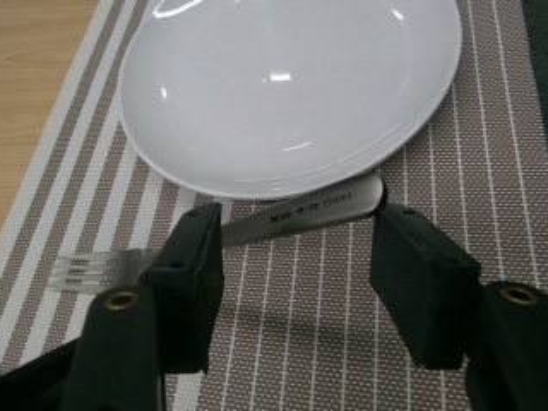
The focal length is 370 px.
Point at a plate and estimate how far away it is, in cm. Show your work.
Location: (286, 86)
Edge pixels: (120, 100), (440, 100)
Size in the image = 440 - 120 = 320 px
Actual size ~ 18.2 cm
Depth = focal length * actual size / size in the image = 370 * 18.2 / 320 = 21.0 cm
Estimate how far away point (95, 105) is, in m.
0.258
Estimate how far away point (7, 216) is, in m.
0.234
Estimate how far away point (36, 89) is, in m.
0.279
